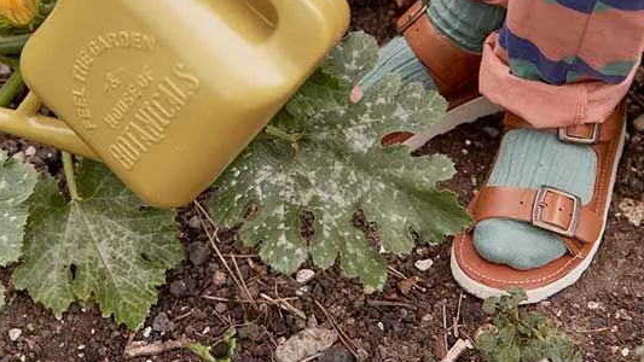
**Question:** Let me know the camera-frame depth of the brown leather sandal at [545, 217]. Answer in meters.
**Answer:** 1.258 m.

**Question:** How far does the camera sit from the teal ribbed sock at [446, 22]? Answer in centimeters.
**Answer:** 132.8 cm.

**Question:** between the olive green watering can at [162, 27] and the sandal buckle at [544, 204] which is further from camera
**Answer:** The sandal buckle.

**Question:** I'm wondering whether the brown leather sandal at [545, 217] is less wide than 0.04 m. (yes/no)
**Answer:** No.

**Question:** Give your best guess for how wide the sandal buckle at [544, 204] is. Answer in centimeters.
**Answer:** 3.2 cm.

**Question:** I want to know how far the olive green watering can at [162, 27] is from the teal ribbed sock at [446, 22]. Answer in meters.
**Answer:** 0.334 m.

